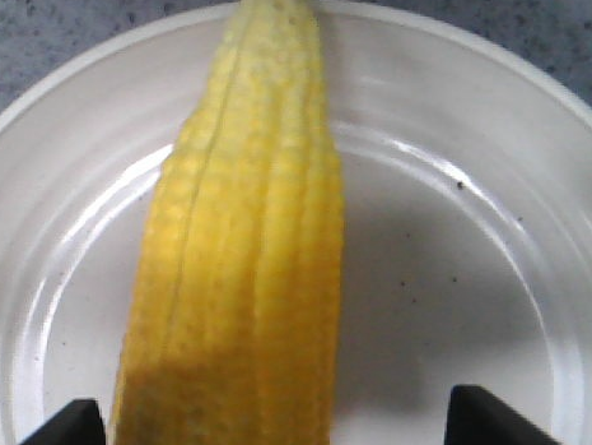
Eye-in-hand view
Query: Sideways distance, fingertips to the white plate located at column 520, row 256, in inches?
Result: Right: 2.5 in.
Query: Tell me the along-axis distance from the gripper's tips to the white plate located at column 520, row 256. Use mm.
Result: Approximately 51 mm.
